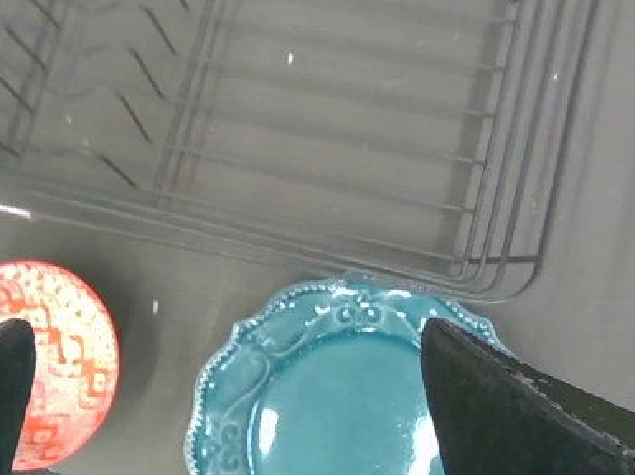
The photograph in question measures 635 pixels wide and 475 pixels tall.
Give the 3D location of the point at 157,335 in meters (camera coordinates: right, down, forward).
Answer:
(-0.103, 0.063, 0.405)

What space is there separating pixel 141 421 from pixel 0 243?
0.153 metres

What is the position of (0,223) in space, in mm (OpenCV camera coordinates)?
(-215, -10, 416)

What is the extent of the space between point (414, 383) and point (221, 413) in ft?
0.378

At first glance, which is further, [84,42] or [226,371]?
[84,42]

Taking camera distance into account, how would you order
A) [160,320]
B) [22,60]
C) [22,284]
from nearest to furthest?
[22,284], [160,320], [22,60]

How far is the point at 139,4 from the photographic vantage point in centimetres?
43.8

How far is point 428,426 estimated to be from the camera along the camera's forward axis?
0.386 m

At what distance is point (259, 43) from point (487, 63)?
5.82 inches

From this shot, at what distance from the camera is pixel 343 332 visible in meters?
0.392

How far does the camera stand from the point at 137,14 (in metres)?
0.438

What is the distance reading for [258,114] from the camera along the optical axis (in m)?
0.426

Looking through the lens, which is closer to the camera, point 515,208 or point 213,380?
point 213,380

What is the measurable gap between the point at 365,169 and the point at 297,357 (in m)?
0.126

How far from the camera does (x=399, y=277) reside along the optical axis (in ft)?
1.298

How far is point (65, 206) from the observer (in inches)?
16.44

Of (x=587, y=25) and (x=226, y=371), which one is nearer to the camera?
(x=226, y=371)

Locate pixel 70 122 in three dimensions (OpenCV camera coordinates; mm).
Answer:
(-169, -79, 426)

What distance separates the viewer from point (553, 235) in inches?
16.19

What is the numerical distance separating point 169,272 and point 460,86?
8.74 inches

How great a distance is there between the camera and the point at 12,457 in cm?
12.8

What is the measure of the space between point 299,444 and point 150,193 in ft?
0.606

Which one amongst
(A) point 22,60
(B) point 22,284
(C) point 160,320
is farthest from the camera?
(A) point 22,60
